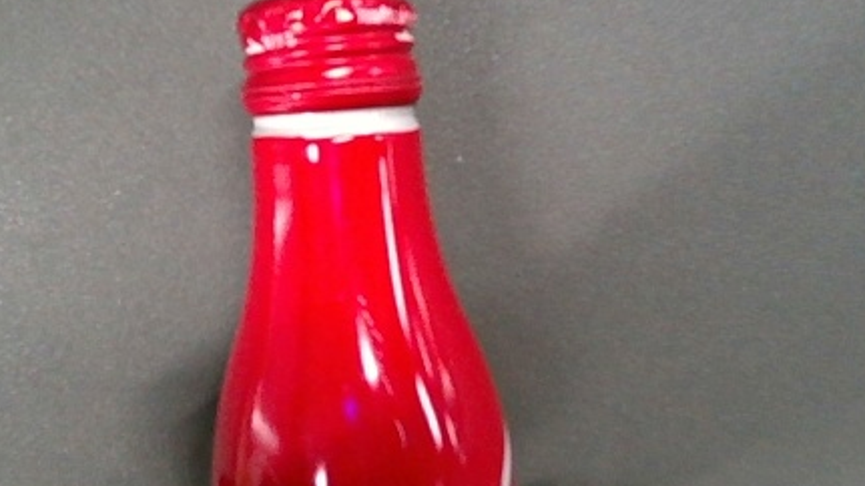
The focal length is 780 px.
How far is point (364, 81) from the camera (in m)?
0.112
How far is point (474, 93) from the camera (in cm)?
15.0
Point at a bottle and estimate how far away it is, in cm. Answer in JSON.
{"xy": [362, 452], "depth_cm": 11.1}
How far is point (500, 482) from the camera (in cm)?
12.1
